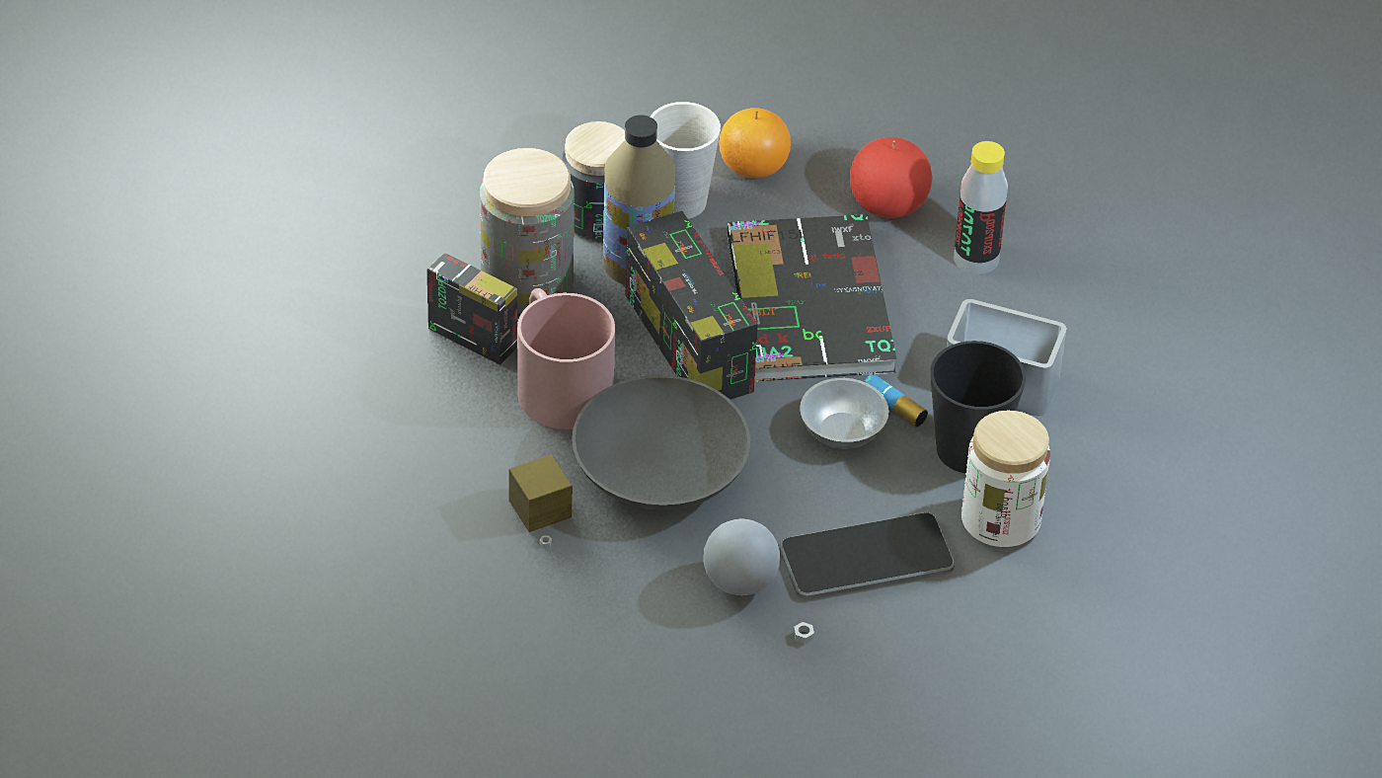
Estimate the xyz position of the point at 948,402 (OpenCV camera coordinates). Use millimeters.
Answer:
(227, 12, 3490)

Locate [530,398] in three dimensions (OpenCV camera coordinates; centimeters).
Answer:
(-14.5, 0.8, 357.3)

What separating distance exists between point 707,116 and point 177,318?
0.534m

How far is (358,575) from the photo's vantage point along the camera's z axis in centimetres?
345.4

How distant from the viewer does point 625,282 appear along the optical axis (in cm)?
371.3

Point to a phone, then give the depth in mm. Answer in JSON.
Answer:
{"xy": [866, 555], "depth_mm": 3476}

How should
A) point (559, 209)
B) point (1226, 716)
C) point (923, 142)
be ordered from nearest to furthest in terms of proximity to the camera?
point (1226, 716), point (559, 209), point (923, 142)

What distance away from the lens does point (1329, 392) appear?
364.4cm

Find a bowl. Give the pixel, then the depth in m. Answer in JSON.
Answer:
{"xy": [660, 441], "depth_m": 3.570}

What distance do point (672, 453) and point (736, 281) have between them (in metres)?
0.224

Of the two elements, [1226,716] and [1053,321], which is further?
[1053,321]

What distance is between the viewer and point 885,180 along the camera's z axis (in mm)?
3738

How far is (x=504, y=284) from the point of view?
11.809 feet

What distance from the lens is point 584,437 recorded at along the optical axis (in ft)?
11.628

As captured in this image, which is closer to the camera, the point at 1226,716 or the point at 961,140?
the point at 1226,716

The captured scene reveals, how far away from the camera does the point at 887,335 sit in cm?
365.4

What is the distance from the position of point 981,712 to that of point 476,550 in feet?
1.541

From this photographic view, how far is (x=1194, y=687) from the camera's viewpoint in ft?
11.129

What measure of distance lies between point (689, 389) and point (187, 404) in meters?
0.457
